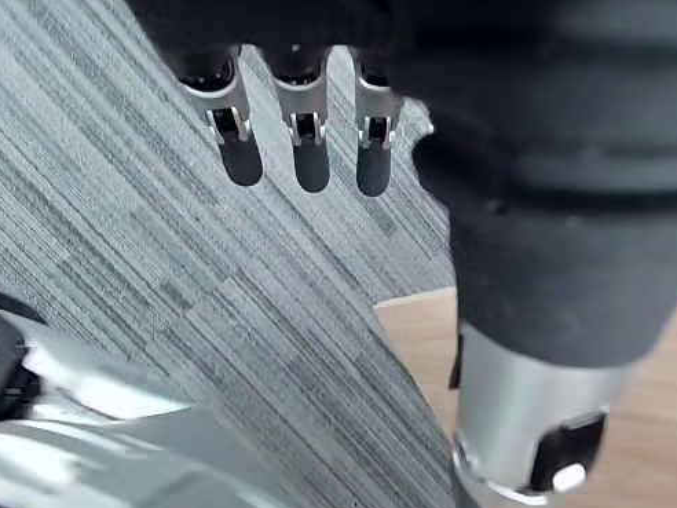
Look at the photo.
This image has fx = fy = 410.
distance from the surface at (275, 46) to the surface at (204, 505) ... 10.3 cm
distance from the surface at (13, 189) to the surface at (240, 208) ... 26.5 cm
distance from the surface at (423, 490) to the surface at (498, 50) ... 73.3 cm
closer one (the surface at (423, 490), the surface at (504, 376)) ... The surface at (504, 376)
the surface at (240, 208) depth from viewpoint ... 63.0 cm
camera-nearest of the surface at (13, 189) and the surface at (204, 505) ... The surface at (204, 505)
camera-to-surface at (498, 50) distance ... 4.4 cm
the surface at (275, 46) distance from viewpoint ... 6.6 cm
